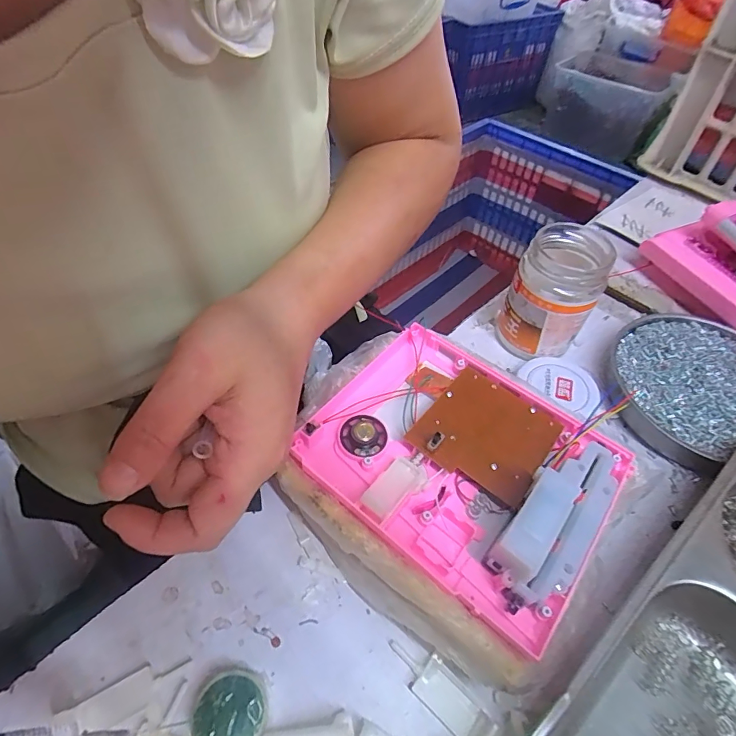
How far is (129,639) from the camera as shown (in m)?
0.229

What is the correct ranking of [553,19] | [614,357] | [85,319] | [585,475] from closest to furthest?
[85,319]
[585,475]
[614,357]
[553,19]

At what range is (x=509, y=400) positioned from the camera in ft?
0.941

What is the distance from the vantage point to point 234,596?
24.4 cm

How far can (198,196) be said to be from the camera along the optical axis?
0.205 m

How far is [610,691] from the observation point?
224 millimetres

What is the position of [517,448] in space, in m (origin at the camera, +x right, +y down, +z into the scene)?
(0.091, 0.049, 0.266)

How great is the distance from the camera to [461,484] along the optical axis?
257mm

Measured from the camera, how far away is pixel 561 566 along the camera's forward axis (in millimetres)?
211

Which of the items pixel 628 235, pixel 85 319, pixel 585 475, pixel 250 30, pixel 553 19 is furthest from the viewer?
pixel 553 19

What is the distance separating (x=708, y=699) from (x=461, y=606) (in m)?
0.132

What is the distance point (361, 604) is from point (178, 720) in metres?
0.100

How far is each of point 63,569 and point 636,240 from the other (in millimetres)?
951

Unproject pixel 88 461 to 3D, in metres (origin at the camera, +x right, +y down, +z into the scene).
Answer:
(-0.211, 0.071, 0.330)

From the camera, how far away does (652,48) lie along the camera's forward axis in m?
1.854

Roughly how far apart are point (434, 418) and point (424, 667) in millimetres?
132

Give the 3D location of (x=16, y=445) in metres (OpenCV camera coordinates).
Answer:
(-0.276, 0.061, 0.344)

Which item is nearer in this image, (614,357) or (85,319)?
(85,319)

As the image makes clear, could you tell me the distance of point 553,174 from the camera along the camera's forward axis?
1154 mm

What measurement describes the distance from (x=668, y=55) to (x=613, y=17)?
424mm

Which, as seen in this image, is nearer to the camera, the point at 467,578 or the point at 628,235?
the point at 467,578

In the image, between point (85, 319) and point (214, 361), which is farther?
point (85, 319)

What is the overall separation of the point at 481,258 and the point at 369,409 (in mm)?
1312
